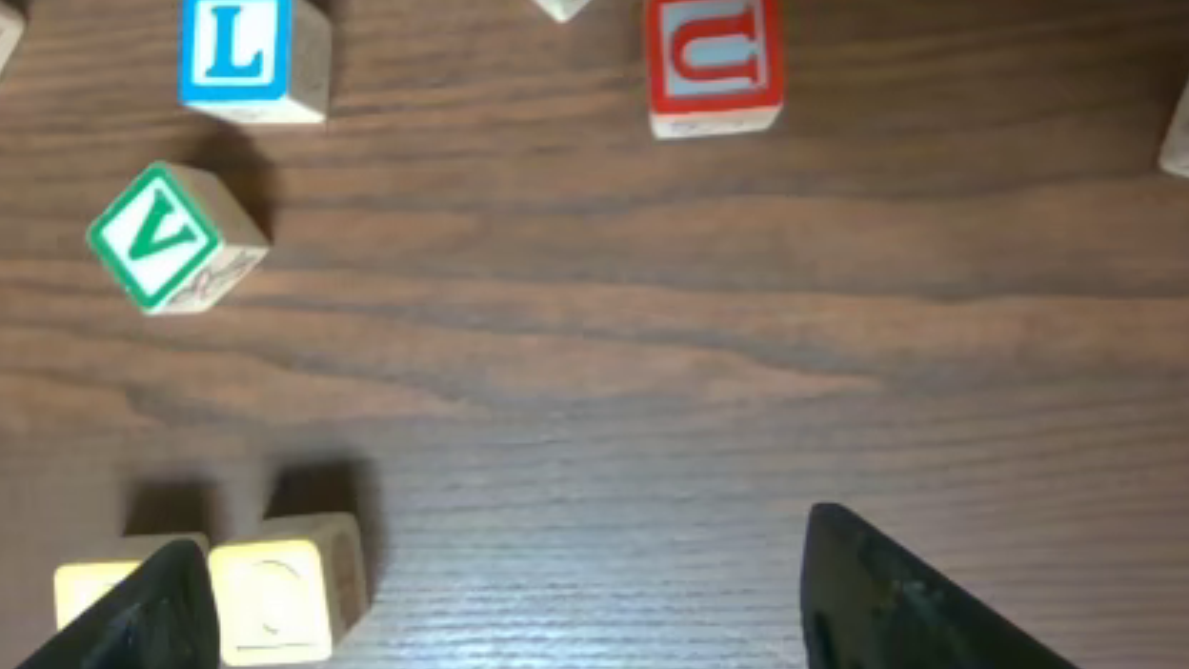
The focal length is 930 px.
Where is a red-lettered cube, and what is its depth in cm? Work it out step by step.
Position in the image: (710, 24)
Endpoints: (650, 64), (782, 54)
Span in the image = sqrt((782 - 650)**2 + (64 - 54)**2) = 132 px
Physical span ~ 3.0 cm
Distance from the camera = focal length * physical span / span in the image = 930 * 3.0 / 132 = 21.1 cm
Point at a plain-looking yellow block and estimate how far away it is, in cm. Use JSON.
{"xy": [292, 590], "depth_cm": 22.9}
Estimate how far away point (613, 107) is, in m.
0.25
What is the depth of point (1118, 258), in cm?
22.3
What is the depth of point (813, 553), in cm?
9.3
